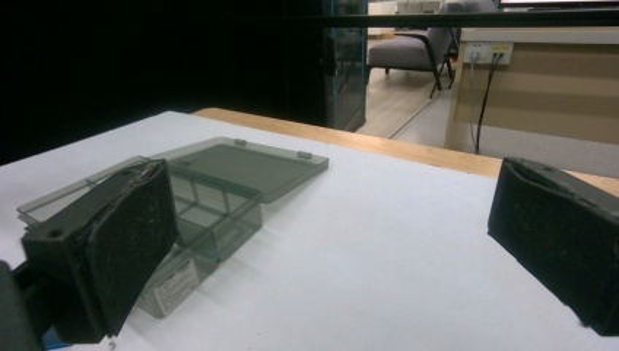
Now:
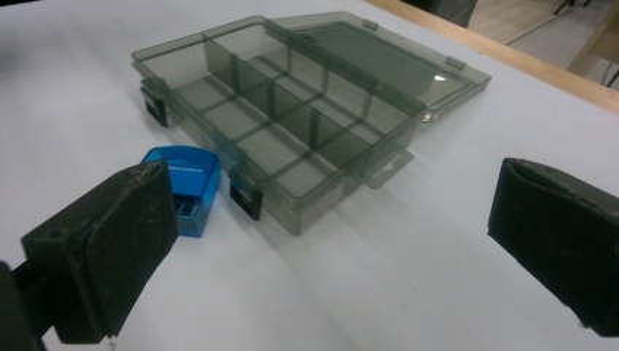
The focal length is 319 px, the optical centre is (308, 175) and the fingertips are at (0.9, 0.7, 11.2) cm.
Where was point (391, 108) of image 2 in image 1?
[240, 198]
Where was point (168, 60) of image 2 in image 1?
[54, 207]
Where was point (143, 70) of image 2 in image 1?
[27, 220]
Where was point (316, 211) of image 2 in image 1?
[172, 290]
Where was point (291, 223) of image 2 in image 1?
[151, 306]
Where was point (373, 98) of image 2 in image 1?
[227, 195]
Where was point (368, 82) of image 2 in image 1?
[220, 184]
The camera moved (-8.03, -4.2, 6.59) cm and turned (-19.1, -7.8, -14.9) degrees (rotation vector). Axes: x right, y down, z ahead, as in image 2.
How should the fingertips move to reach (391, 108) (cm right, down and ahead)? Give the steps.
Same point in image 1: (240, 198)
Lens distortion: small
Corrected for the turn = (240, 198) rotated by (19.1, 7.8, 14.9) degrees = (293, 78)
Parallax in x = 293 − 391 = -98 px
Pixels from centre = 293 − 308 = -15 px
Depth = (focal length × move right − pixels from centre × move ahead) / parallax = (319 × (-8.03) − (-15) × 6.59) / (-98) = (-2561.57 − (-98.85)) / (-98) = -2462.72 / (-98) = 25.1 cm
Right of the camera = (x − centre x) × depth / focal length = (391 − 308) × 25.1 / 319 = 6.5 cm
Down from the camera = (y − centre y) × depth / focal length = (108 − 175) × 25.1 / 319 = -5.3 cm
From the fingertips = (right, down, depth) − fingertips = (6.5, -5.3, 25.1) − (0.9, 0.7, 11.2) = (5.6, -6.0, 13.9) cm
Between the fingers? no
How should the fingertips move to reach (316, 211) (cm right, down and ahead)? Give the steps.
Same point in image 1: (172, 290)
Lens distortion: small
Corrected for the turn = (172, 290) rotated by (19.1, 7.8, 14.9) degrees = (216, 148)
Parallax in x = 216 − 316 = -100 px
Pixels from centre = 216 − 308 = -92 px
Depth = (focal length × move right − pixels from centre × move ahead) / parallax = (319 × (-8.03) − (-92) × 6.59) / (-100) = (-2561.57 − (-606.28)) / (-100) = -1955.29 / (-100) = 19.6 cm
Right of the camera = (x − centre x) × depth / focal length = (316 − 308) × 19.6 / 319 = 0.5 cm
Down from the camera = (y − centre y) × depth / focal length = (211 − 175) × 19.6 / 319 = 2.2 cm
From the fingertips = (right, down, depth) − fingertips = (0.5, 2.2, 19.6) − (0.9, 0.7, 11.2) = (-0.4, 1.5, 8.4) cm
Between the fingers? no
